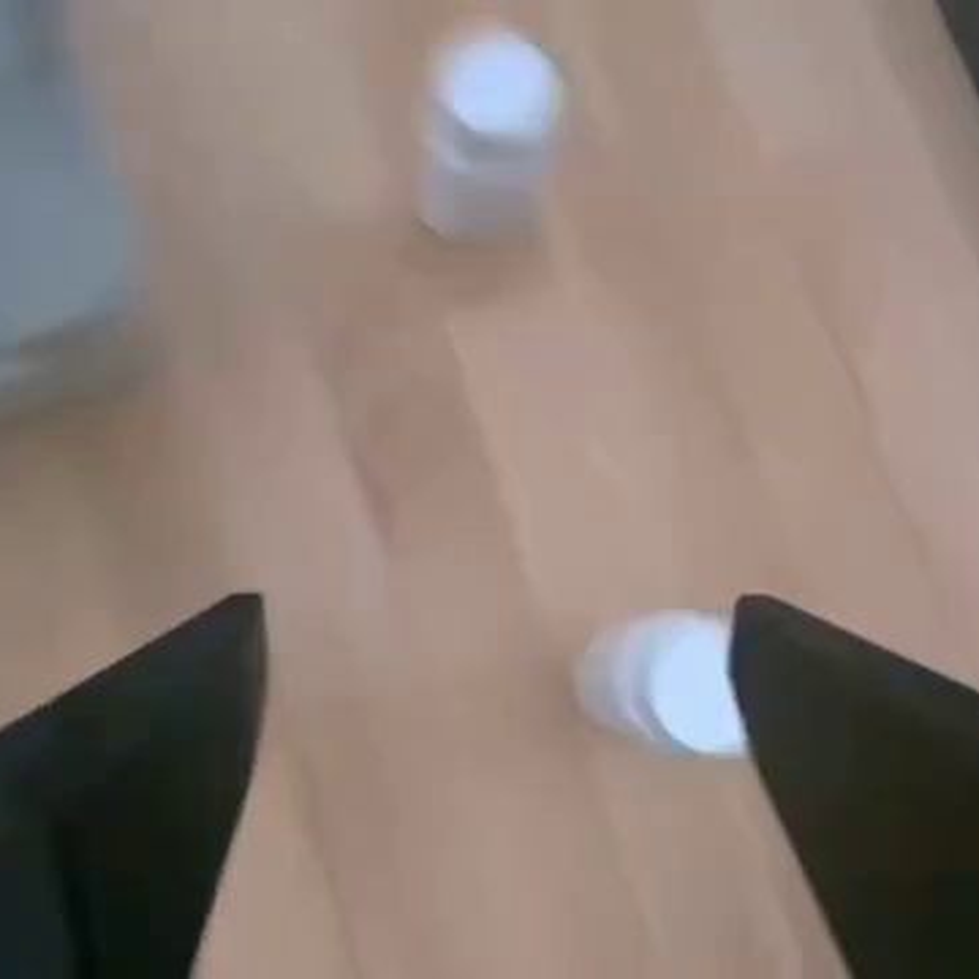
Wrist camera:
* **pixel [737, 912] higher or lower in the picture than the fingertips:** lower
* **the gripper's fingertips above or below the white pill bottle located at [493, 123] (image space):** below
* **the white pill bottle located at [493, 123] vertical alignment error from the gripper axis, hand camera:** 6.6 cm up
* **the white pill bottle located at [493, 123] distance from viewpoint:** 25.9 cm
